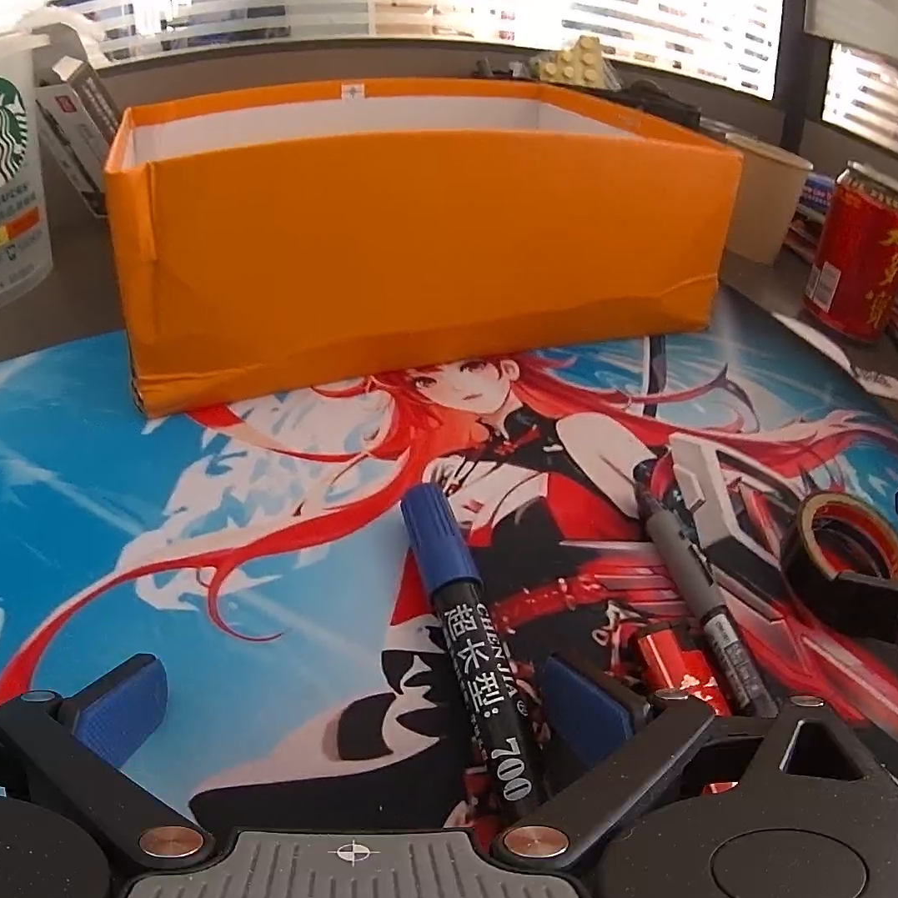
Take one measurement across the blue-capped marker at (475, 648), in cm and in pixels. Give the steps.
Actual size ≈ 1.4 cm
Edge pixels: (450, 657), (502, 640)
Size in the image = √((502 − 450)² + (657 − 640)²) = 55 px
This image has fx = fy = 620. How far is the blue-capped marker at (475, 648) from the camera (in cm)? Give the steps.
Distance from the camera = focal length × actual size ÷ size in the image = 620 × 1.4 ÷ 55 = 15.8 cm
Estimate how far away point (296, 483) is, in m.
0.21
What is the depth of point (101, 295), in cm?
33.8
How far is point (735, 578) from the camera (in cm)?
17.8
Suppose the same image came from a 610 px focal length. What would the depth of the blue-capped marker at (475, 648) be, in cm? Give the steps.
Distance from the camera = focal length × actual size ÷ size in the image = 610 × 1.4 ÷ 55 = 15.5 cm
